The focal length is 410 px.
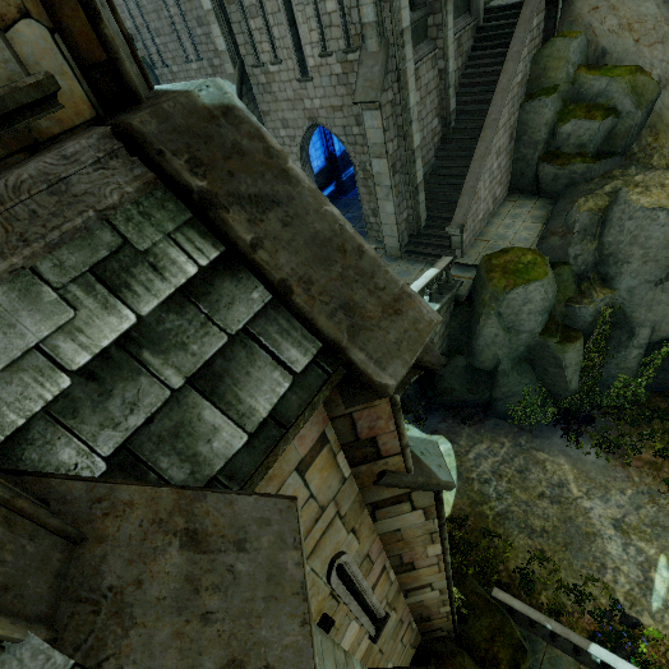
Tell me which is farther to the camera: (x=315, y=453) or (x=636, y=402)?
(x=636, y=402)

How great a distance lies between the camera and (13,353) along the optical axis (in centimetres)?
211

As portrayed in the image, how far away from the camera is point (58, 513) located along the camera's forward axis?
1.68m

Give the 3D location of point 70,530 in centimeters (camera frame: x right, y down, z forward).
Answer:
(-107, 80, 160)

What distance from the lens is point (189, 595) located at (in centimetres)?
167

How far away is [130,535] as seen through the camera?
1.74 m

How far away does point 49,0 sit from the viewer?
8.30ft

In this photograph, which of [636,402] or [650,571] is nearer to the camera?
[650,571]

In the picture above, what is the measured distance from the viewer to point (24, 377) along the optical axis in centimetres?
212

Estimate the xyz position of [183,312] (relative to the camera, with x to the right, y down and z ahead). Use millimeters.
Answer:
(-963, -134, 2609)

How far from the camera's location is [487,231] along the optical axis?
1700cm

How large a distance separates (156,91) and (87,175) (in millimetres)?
1051

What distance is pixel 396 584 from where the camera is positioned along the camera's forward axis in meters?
6.81

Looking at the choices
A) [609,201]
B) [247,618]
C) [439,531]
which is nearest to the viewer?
[247,618]

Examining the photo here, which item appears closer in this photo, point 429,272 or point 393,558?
point 393,558

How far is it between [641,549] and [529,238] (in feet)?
37.5

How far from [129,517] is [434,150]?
717 inches

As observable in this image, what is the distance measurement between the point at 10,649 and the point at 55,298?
1657 millimetres

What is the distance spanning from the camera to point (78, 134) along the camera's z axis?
271cm

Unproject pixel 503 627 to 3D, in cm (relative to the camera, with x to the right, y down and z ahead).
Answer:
(454, 788, 1052)

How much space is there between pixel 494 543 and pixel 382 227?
12442 mm

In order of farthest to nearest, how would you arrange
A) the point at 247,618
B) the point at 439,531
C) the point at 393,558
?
the point at 393,558 > the point at 439,531 > the point at 247,618

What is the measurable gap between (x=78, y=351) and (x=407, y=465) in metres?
3.33
